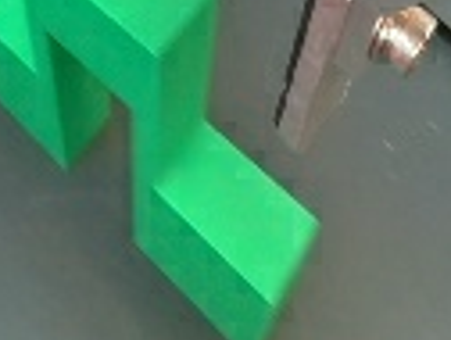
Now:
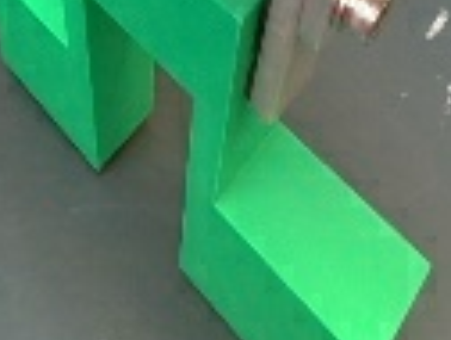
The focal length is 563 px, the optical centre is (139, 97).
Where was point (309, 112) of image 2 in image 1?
[229, 106]
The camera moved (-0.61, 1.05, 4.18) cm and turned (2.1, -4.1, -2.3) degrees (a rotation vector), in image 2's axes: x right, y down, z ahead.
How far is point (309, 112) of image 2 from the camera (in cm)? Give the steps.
In image 1: (229, 106)
Lens distortion: small
Without the rotation = (229, 106) rotated by (-2.1, 4.1, 2.3) degrees = (270, 131)
Shift in x = 270 - 309 = -39 px
Pixels from centre = 270 - 139 = 131 px
Depth = (focal length * move right - pixels from centre * move ahead) / shift = (563 * (-0.61) - 131 * 4.18) / (-39) = (-343.43 - 547.58) / (-39) = -891.01 / (-39) = 22.8 cm
